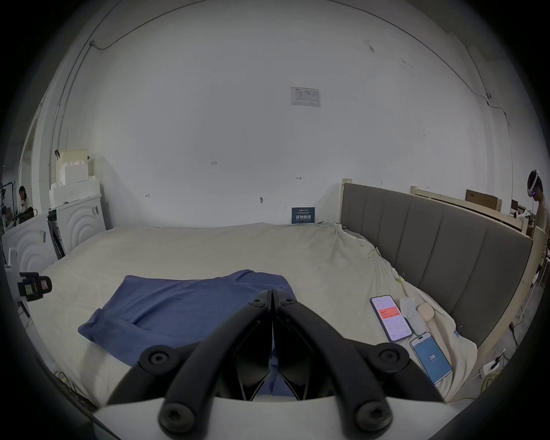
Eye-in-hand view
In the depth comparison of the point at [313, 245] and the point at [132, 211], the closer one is the point at [313, 245].
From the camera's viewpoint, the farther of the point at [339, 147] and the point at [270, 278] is the point at [339, 147].
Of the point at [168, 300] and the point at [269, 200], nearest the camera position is the point at [168, 300].
